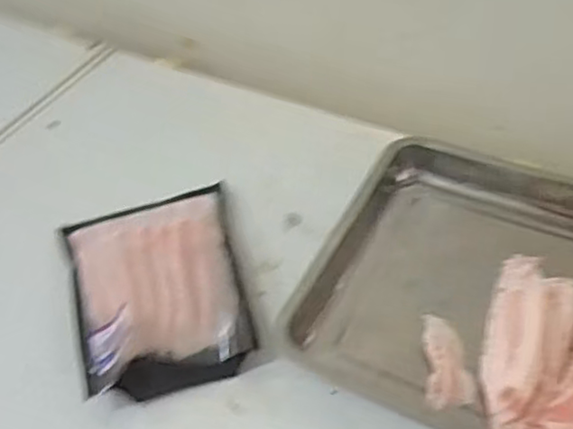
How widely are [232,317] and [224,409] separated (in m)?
0.104

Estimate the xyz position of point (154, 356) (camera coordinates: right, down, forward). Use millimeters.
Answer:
(-127, 137, 645)

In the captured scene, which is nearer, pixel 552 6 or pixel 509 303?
pixel 509 303

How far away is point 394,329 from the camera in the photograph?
2.153 feet

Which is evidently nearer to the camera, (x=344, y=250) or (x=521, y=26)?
(x=344, y=250)

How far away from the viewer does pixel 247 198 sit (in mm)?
788

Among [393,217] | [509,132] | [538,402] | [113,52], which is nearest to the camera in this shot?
[538,402]

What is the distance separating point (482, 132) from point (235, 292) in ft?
1.336

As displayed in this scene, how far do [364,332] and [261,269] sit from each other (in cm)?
13.6

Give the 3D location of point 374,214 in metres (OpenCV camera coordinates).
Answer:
(0.095, 0.001, 0.717)

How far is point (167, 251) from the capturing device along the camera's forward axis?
70.2 centimetres

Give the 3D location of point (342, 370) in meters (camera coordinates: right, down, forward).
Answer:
(0.053, 0.148, 0.628)

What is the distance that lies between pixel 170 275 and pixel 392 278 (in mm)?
236

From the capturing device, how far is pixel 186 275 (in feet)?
2.279

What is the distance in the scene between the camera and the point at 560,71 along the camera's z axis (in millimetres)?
798

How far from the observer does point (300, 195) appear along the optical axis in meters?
0.796

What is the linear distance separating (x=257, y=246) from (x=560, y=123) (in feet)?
1.334

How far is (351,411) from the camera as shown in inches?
23.83

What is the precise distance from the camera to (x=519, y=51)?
0.816 m

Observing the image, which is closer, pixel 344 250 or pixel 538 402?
pixel 538 402

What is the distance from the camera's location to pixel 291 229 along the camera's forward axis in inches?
30.24

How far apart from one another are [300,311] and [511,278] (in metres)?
0.228

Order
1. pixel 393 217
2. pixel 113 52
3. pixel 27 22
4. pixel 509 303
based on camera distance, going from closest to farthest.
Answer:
pixel 509 303
pixel 393 217
pixel 113 52
pixel 27 22
